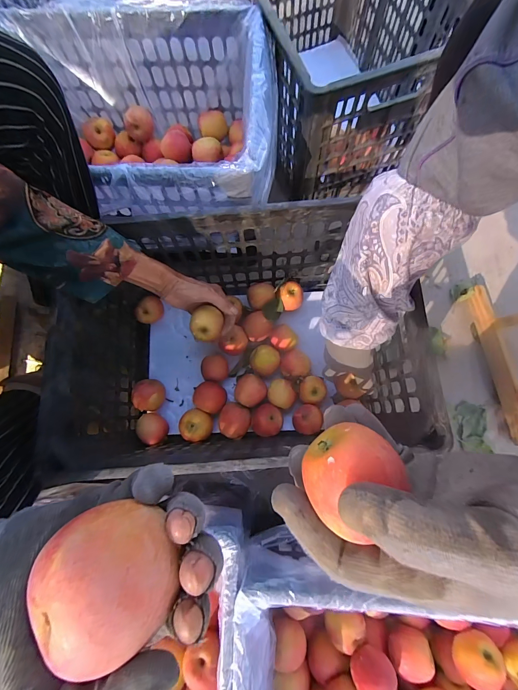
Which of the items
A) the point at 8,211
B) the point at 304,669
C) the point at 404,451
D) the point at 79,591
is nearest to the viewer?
the point at 79,591

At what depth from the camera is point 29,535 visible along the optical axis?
15.2 centimetres

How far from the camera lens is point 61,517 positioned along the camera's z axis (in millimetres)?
164

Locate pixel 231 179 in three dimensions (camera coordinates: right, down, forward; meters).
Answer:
(-0.041, -0.243, 0.441)

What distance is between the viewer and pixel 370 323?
376mm

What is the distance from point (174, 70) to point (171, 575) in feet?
2.675

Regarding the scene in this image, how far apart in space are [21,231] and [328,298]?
14.71 inches

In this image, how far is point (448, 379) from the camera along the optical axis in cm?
63.6

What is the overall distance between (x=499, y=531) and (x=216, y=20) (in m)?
0.776

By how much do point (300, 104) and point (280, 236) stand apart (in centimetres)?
24.3

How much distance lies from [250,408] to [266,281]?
10.24 inches

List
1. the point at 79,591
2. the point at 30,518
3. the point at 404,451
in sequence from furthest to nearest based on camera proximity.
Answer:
1. the point at 404,451
2. the point at 30,518
3. the point at 79,591

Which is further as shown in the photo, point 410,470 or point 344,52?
point 344,52

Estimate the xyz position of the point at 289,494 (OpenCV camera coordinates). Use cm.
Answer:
(1.7, 8.2, 16.8)

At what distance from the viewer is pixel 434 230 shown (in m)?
0.272

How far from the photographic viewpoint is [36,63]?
311 mm

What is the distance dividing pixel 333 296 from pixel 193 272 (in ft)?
1.017

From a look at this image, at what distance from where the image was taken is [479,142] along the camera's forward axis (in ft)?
0.666

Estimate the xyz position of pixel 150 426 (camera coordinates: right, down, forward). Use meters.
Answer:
(-0.203, 0.153, 0.568)

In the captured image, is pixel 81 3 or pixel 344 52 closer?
pixel 81 3

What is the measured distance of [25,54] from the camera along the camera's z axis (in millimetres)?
304

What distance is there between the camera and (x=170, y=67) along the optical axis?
599mm
